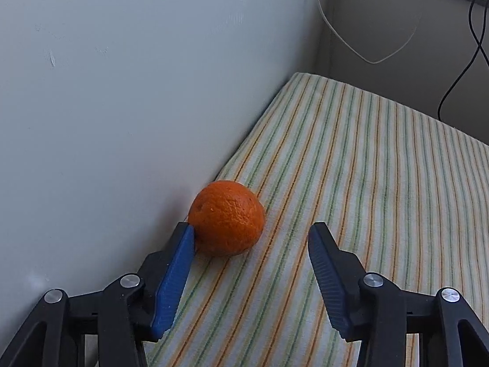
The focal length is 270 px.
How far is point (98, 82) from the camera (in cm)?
6.3
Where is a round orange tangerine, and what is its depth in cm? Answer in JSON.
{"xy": [227, 217], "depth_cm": 12.0}
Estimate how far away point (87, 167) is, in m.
0.07
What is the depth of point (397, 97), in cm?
40.8
